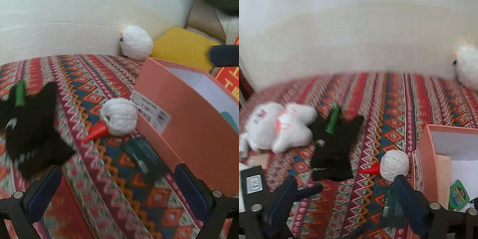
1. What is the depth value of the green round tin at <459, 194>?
0.251 meters
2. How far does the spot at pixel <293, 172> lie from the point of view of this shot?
0.344 meters
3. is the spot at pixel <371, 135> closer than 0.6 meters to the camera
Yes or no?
yes
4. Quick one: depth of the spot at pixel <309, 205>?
0.289 meters
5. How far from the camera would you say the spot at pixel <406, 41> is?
0.525 meters
